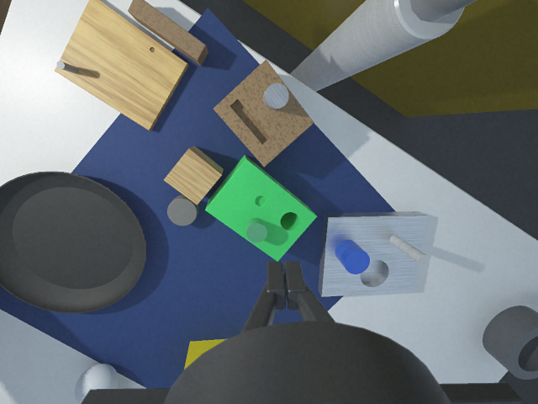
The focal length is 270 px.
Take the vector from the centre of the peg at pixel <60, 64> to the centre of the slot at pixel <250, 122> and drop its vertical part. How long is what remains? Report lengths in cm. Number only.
19.0
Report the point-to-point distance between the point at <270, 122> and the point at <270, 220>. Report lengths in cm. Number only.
11.3
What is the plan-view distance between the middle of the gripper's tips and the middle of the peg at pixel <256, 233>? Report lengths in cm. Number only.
2.9
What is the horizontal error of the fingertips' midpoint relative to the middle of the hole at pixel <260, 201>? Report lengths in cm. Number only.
0.4
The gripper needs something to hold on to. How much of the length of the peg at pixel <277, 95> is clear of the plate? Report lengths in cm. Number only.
2.2
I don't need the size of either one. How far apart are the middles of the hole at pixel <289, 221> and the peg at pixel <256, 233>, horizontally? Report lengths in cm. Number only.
4.2
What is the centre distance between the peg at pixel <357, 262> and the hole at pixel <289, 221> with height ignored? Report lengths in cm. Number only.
10.6
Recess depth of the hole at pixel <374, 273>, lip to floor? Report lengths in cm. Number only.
1.5
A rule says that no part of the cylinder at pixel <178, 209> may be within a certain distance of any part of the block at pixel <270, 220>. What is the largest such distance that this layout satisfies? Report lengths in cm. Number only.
1.5
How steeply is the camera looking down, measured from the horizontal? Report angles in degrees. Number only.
73
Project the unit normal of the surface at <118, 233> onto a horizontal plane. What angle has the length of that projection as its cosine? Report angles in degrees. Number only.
90
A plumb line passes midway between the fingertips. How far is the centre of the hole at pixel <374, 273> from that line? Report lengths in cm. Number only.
20.8
